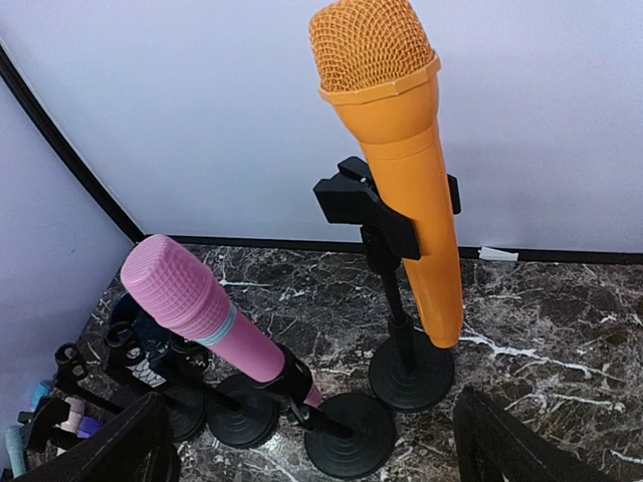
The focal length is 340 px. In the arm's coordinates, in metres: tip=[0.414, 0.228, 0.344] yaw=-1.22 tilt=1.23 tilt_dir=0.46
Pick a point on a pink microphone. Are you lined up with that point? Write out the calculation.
Pink microphone: pixel (164, 276)
Where the gripper would land if lowered vertically: (400, 479)
Offset right in the image ≈ -0.082 m
Offset up in the image ≈ 0.074 m
Image right, in the arm's axes = (cos(yaw), sin(yaw)) = (cos(-1.22), sin(-1.22)) = (0.344, -0.939)
Image up, in the arm's axes = (-sin(yaw), cos(yaw)) = (0.939, 0.344)
Move = offset right × image right + offset up × image up = -0.082 × (0.344, -0.939) + 0.074 × (0.939, 0.344) = (0.041, 0.102) m
Goal = tip + move = (0.414, 0.228) + (0.041, 0.102) = (0.455, 0.330) m
Distance to move = √(0.041² + 0.102²) = 0.110 m
Lined up (within 0.02 m)? 0.110 ≥ 0.02, so no
